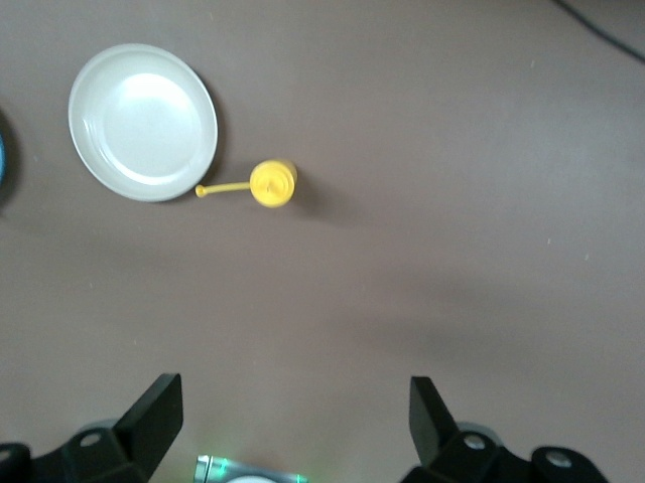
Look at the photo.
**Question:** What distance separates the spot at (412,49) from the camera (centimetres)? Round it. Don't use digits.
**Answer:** Fifty-one centimetres

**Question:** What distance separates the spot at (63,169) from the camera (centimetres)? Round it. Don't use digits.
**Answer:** Fifty-six centimetres

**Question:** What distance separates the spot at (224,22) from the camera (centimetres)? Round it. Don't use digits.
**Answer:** Fifty-one centimetres

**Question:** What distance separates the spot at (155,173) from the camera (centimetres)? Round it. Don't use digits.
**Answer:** Fifty-five centimetres

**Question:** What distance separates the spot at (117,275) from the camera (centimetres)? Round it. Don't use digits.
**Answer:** Fifty-nine centimetres

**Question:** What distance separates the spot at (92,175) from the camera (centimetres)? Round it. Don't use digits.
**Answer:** Fifty-six centimetres

